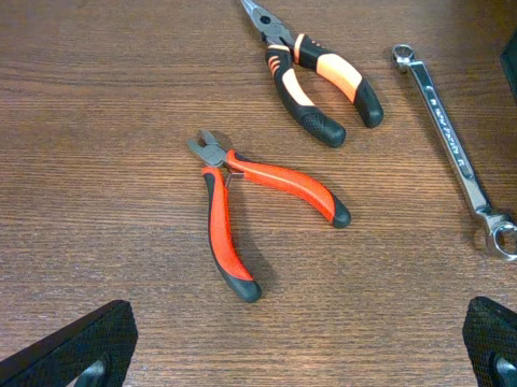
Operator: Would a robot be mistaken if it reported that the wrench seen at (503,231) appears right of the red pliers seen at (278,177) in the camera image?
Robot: no
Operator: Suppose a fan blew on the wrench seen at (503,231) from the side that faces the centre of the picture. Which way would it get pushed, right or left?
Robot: right
